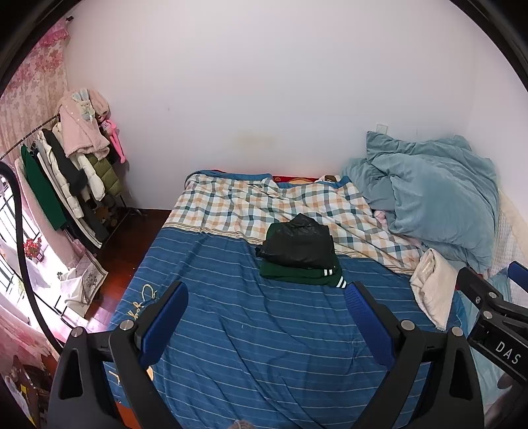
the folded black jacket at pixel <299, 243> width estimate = 27.7 centimeters
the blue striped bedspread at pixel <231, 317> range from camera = 65.6 centimeters
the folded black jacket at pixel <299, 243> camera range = 80.4 centimeters
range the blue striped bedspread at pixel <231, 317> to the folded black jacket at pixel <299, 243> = 38.6 centimeters
